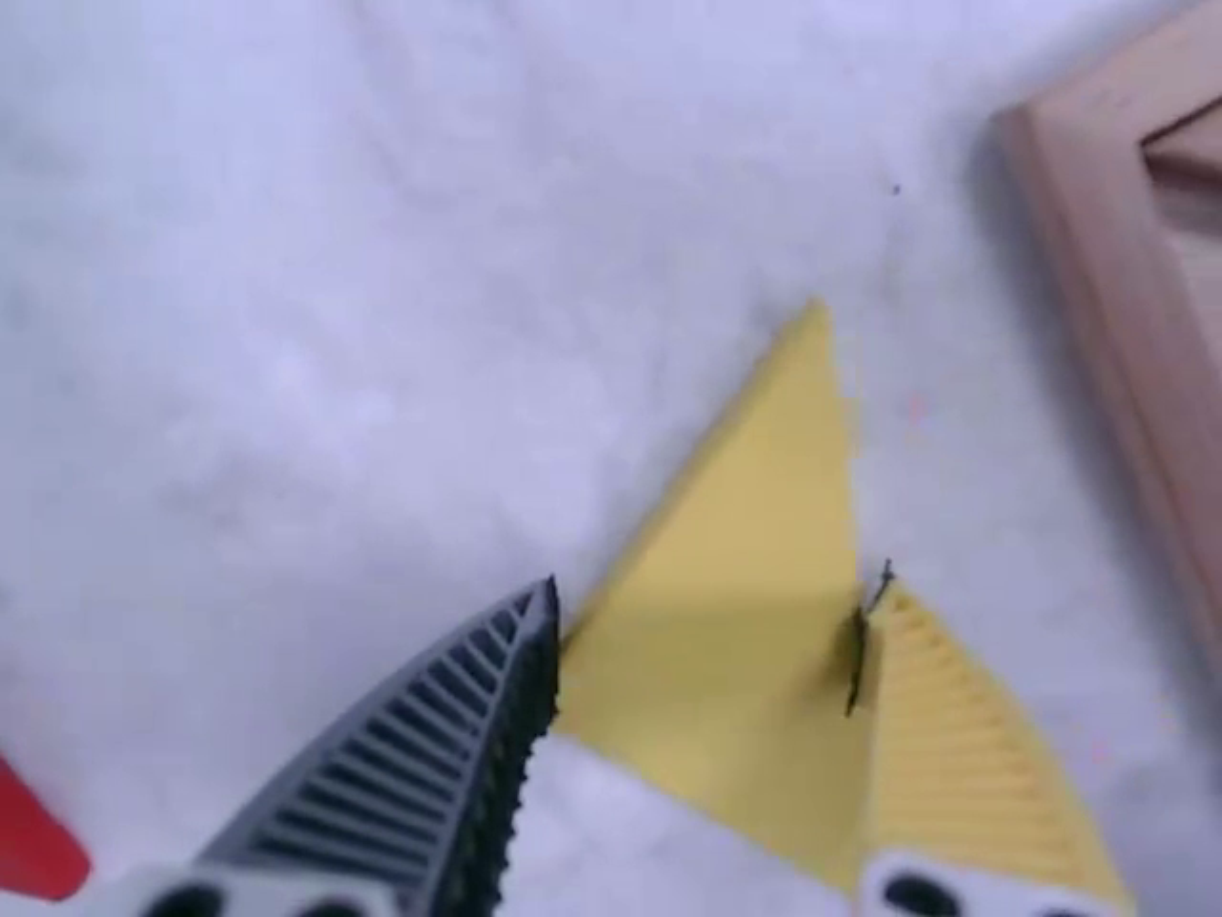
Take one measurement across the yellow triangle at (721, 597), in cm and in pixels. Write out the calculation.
Physical size ≈ 3.5 cm
Endpoints: (596, 597), (854, 597)
Size in pixels = 854 - 596 = 258 px
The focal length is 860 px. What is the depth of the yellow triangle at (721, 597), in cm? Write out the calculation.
Distance from the camera = focal length × physical size / size in pixels = 860 × 3.5 / 258 = 11.7 cm
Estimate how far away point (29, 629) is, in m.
0.131
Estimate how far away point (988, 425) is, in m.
0.114
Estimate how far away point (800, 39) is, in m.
0.101
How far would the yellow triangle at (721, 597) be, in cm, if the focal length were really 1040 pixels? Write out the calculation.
Distance from the camera = focal length × physical size / size in pixels = 1040 × 3.5 / 258 = 14.1 cm
